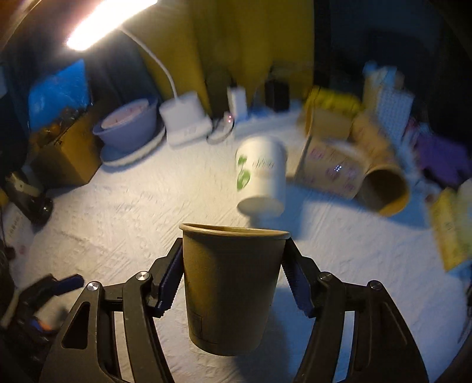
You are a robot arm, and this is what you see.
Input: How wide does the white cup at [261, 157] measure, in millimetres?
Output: 55
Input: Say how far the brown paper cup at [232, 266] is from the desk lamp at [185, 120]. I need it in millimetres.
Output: 355
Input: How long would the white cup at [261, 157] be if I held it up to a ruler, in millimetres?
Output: 99
